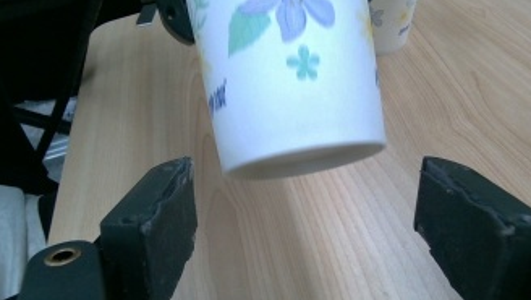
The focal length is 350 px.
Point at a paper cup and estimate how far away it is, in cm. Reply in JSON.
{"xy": [279, 18], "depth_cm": 9.5}
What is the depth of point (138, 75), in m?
0.369
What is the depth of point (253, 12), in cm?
9.6
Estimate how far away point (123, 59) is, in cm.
39.4
